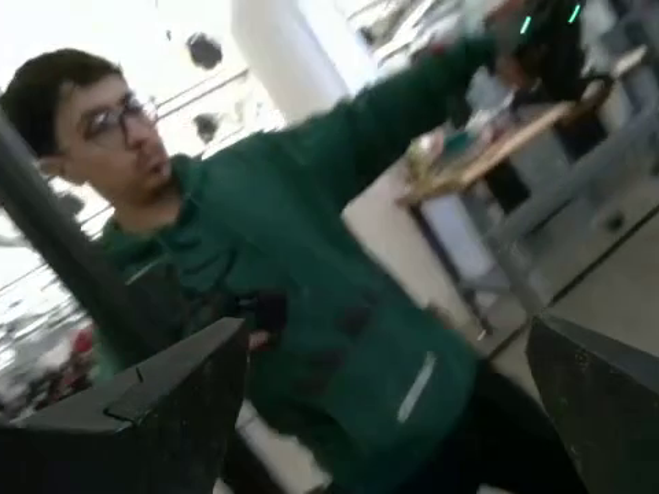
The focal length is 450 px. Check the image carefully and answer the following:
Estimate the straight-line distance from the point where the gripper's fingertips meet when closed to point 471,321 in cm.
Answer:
264.2

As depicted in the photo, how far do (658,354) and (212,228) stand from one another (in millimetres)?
1853

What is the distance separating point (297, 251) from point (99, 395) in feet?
1.887

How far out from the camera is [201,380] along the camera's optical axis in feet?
0.259

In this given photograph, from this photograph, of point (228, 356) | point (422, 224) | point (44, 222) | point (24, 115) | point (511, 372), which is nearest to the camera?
point (228, 356)

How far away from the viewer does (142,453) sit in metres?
0.062

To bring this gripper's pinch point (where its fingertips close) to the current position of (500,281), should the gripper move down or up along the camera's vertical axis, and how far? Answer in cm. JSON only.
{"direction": "down", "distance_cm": 15.3}

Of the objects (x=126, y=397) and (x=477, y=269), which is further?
(x=477, y=269)

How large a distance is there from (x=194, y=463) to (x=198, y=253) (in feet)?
1.846

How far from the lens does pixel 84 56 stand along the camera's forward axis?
1.990 feet

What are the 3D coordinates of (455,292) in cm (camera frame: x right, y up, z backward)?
(73.1, -26.7, -254.6)

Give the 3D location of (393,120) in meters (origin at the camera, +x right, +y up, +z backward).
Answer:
(0.101, 0.199, -0.695)

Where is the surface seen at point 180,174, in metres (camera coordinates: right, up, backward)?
(-0.214, 0.104, -0.652)

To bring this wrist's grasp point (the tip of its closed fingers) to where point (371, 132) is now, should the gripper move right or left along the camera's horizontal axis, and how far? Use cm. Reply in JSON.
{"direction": "right", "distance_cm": 5.1}

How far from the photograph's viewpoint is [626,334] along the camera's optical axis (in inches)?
73.66

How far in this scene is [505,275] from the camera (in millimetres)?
1964

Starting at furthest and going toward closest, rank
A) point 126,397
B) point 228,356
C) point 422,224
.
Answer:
1. point 422,224
2. point 228,356
3. point 126,397

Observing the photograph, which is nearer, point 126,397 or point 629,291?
point 126,397

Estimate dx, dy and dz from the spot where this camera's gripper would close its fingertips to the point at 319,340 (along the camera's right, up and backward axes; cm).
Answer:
(-3.0, -11.5, -52.6)

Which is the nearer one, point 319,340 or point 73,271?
point 73,271

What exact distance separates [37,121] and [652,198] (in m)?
3.296

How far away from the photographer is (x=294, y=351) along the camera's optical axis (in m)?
0.623

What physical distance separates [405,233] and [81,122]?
2046 mm

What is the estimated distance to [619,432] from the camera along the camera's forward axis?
0.075m

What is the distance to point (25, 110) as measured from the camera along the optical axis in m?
0.591

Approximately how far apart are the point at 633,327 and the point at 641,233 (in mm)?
900

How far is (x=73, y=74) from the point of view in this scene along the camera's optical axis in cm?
59.3
